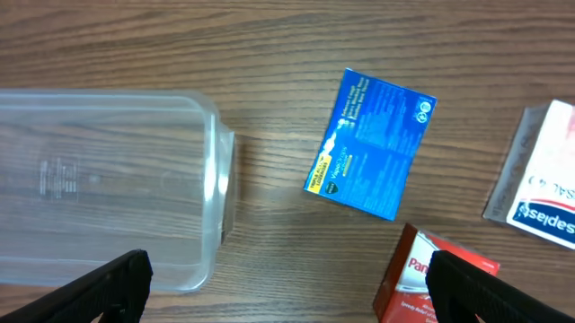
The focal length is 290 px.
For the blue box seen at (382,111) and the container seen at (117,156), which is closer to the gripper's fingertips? the blue box
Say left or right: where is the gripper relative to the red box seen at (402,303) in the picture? left
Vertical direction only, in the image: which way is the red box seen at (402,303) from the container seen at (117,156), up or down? down
